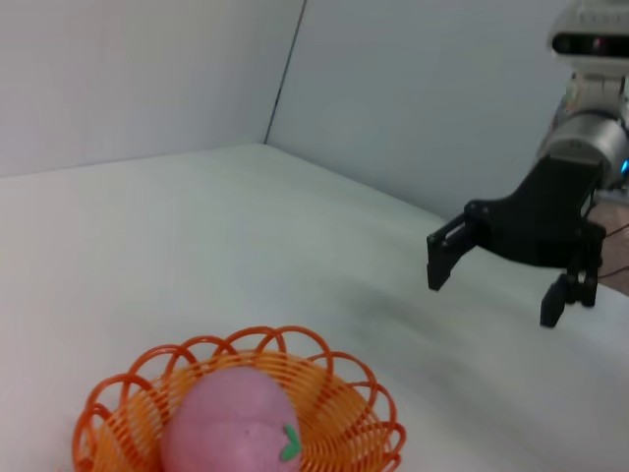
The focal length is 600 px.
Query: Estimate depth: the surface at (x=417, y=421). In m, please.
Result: 0.38 m
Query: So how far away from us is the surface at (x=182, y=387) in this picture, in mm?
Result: 297 mm
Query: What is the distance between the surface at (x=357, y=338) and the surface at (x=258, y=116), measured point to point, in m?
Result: 0.52 m
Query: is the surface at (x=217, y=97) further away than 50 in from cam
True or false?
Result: false
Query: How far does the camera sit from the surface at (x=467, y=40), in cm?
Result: 80 cm
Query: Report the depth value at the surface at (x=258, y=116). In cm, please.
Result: 89 cm
